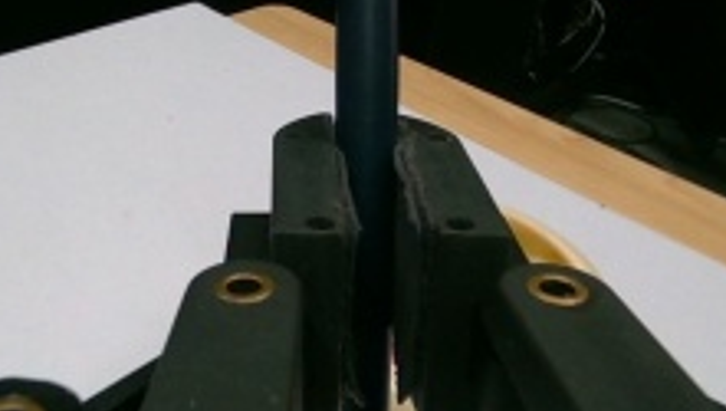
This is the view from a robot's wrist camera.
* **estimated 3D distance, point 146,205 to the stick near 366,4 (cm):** 31.8
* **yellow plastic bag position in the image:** yellow plastic bag not found
